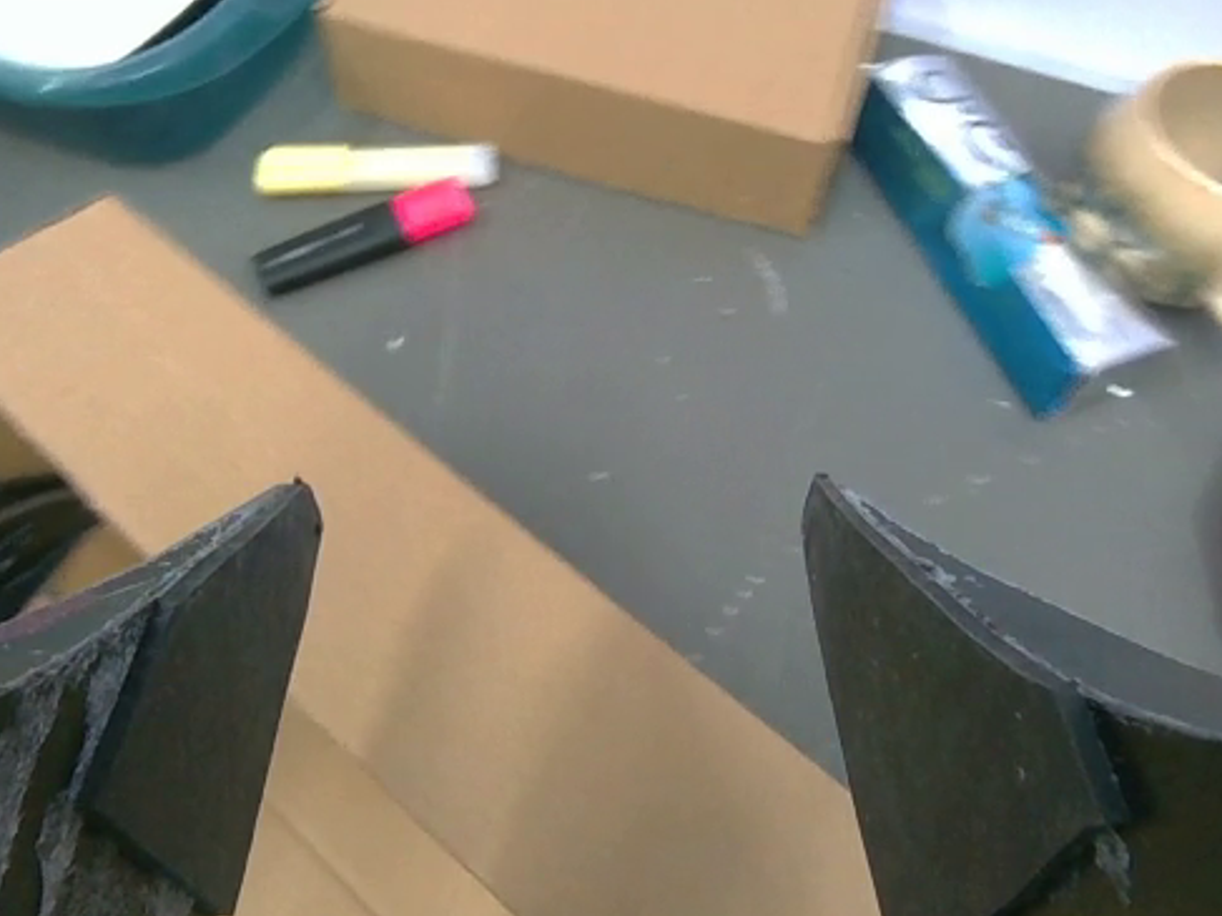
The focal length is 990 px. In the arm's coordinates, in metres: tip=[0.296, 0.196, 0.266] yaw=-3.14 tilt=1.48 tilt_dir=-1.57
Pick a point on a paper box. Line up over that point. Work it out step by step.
Paper box: at (648, 23)
Going straight down, the gripper lands at: (563, 653)
Gap right in the picture ≈ 0.036 m
Gap up in the picture ≈ 0.344 m
Picture right, in the arm's axes = (cos(yaw), sin(yaw)) = (cos(-3.14), sin(-3.14)) = (-1.000, -0.002)
Picture up, in the arm's axes = (-sin(yaw), cos(yaw)) = (0.002, -1.000)
Move = gap right * picture right + gap up * picture up = 0.036 * (-1.000, -0.002) + 0.344 * (0.002, -1.000) = (-0.035, -0.344) m
Goal = tip + move = (0.296, 0.196) + (-0.035, -0.344) = (0.261, -0.148) m
Length of the move = sqrt((-0.035)^2 + (-0.344)^2) = 0.346 m
Lined up before the move (within 0.02 m)? 0.346 >= 0.02, so no
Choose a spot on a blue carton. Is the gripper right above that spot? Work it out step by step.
Blue carton: at (954, 174)
Going straight down, the gripper lands at: (563, 653)
Gap right in the picture ≈ 0.179 m
Gap up in the picture ≈ 0.271 m
Picture right, in the arm's axes = (cos(yaw), sin(yaw)) = (cos(-3.14), sin(-3.14)) = (-1.000, -0.002)
Picture up, in the arm's axes = (-sin(yaw), cos(yaw)) = (0.002, -1.000)
Move = gap right * picture right + gap up * picture up = 0.179 * (-1.000, -0.002) + 0.271 * (0.002, -1.000) = (-0.178, -0.271) m
Goal = tip + move = (0.296, 0.196) + (-0.178, -0.271) = (0.118, -0.075) m
Length of the move = sqrt((-0.178)^2 + (-0.271)^2) = 0.324 m
Lined up (within 0.02 m)? 0.324 >= 0.02, so no
